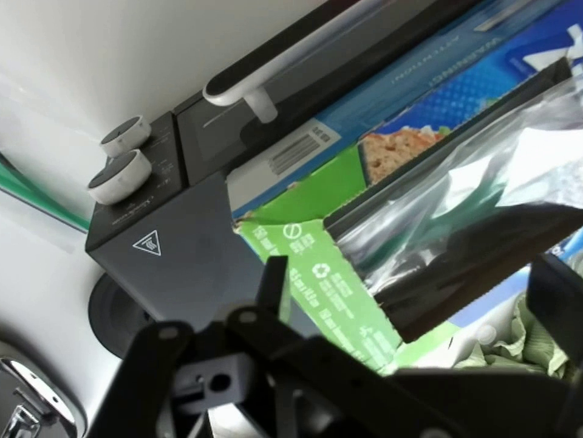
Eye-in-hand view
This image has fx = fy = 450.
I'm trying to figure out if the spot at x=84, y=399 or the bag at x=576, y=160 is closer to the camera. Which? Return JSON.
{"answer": "bag at x=576, y=160"}
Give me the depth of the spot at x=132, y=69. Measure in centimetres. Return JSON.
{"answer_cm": 41.9}
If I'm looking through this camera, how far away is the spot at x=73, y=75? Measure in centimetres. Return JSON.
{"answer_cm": 41.3}
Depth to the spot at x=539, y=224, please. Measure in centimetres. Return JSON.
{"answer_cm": 23.5}
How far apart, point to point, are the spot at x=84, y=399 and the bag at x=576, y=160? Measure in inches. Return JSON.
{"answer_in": 21.6}
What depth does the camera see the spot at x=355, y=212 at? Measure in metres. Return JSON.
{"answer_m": 0.219}
